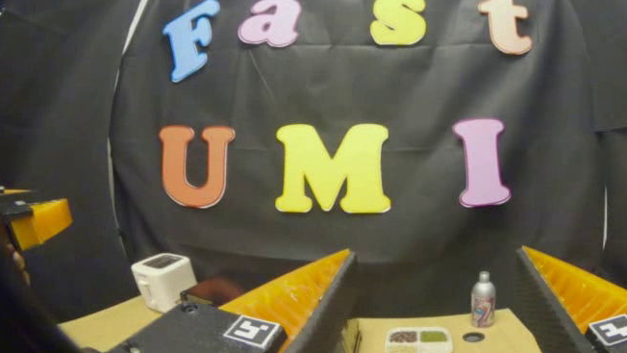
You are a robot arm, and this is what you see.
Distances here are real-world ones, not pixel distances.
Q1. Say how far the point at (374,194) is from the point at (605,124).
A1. Approx. 789 millimeters

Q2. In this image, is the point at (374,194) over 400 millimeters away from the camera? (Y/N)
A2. Y

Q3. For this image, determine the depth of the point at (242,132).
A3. Approx. 969 millimeters

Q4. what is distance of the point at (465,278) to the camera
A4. Approx. 812 millimeters

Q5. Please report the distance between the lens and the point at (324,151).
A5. Approx. 919 millimeters

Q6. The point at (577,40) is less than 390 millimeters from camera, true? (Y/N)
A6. N

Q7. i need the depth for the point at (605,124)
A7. Approx. 619 millimeters

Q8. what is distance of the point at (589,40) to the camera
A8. Approx. 626 millimeters

